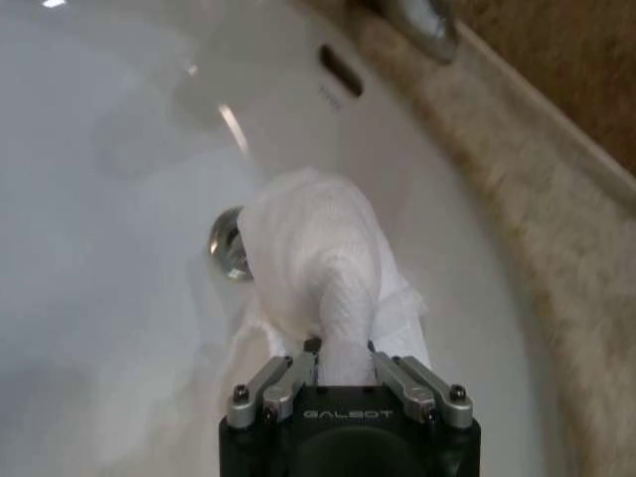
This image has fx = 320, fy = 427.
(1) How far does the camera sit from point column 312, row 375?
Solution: approx. 15.4 cm
